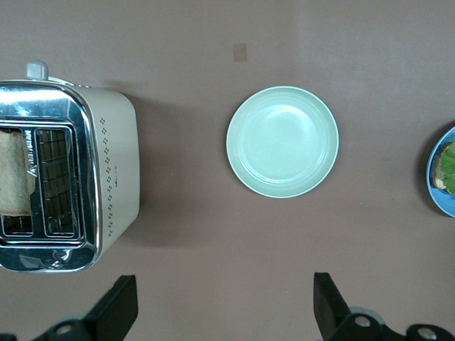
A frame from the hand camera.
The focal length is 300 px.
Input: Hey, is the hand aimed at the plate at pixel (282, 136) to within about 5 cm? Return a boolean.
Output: false
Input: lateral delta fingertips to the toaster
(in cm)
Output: left 20.7
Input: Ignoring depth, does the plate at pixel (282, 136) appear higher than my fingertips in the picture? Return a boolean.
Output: true
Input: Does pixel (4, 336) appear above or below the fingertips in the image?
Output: below
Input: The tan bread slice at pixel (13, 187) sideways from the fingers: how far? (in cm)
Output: left 27.8
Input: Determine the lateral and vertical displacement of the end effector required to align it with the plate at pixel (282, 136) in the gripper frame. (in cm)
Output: right 7.6 and up 8.4
